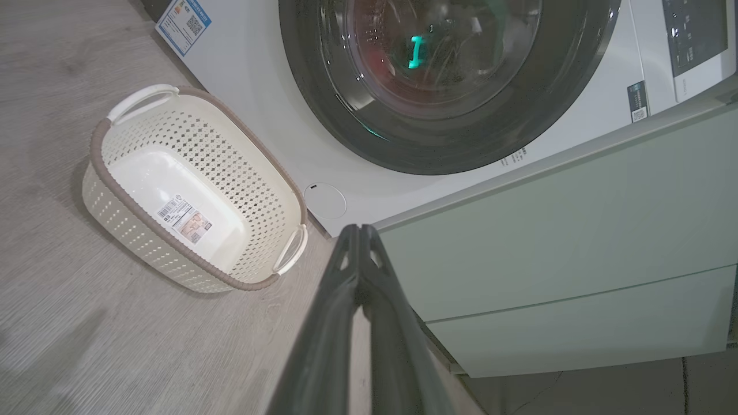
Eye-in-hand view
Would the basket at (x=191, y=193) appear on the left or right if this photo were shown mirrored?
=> Right
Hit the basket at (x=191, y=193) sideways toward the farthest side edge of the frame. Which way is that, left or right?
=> Right
